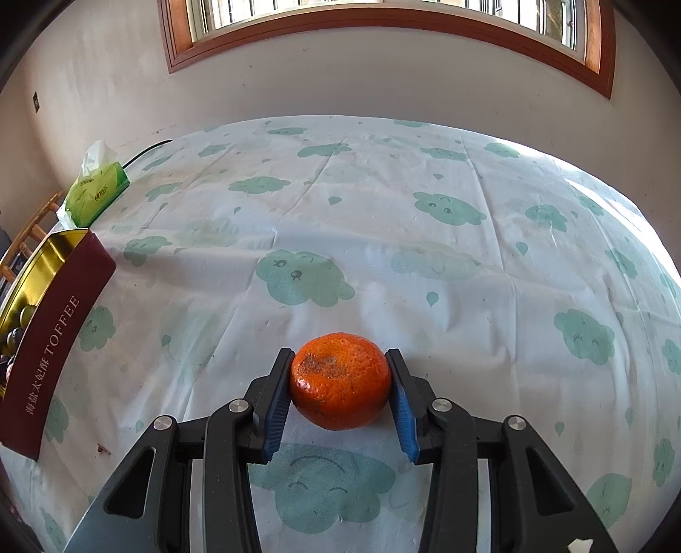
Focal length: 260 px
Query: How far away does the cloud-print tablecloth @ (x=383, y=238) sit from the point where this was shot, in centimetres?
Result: 17.5 centimetres
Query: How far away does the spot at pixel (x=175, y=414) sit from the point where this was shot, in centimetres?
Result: 11.2 centimetres
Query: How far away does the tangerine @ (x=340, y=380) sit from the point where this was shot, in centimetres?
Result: 9.1 centimetres
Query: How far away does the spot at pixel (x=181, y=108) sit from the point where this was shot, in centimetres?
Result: 72.0 centimetres
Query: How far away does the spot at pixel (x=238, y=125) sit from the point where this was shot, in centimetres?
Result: 42.2 centimetres
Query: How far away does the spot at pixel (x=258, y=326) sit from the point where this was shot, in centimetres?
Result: 14.5 centimetres
